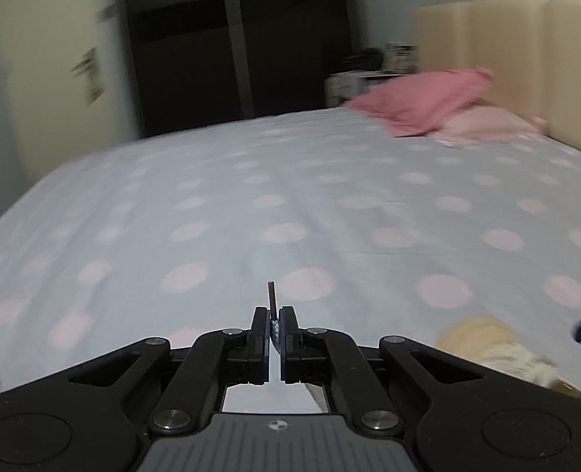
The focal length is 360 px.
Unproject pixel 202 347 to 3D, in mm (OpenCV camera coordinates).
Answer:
(-26, 33, 99)

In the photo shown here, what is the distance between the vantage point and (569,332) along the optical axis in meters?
0.320

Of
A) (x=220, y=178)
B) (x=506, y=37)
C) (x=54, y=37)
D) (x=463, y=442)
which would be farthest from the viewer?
(x=54, y=37)

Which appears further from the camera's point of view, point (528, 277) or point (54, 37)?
point (54, 37)

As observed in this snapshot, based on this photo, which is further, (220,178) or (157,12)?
(157,12)

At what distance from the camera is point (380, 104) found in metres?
1.395

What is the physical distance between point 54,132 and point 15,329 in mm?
2297

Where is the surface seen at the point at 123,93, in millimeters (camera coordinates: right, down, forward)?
(-1148, -991, 2122)

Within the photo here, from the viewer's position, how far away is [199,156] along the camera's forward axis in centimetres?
113.1

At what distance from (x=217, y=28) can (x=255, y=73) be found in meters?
0.430

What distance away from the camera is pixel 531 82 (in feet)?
3.291

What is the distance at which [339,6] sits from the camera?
2198 millimetres

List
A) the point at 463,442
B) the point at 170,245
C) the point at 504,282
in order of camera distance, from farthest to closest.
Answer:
the point at 170,245
the point at 504,282
the point at 463,442

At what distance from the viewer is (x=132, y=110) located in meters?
2.209

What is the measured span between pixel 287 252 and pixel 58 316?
37.1cm

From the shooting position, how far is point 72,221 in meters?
0.775

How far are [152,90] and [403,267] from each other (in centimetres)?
229.7

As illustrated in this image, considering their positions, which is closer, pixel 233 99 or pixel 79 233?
pixel 79 233

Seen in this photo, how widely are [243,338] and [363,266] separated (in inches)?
15.68

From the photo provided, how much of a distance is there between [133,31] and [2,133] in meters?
1.172

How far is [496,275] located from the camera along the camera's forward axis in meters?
0.439

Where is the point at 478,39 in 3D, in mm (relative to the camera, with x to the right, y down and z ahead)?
(819, -838, 1197)

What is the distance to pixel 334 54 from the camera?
2.345m
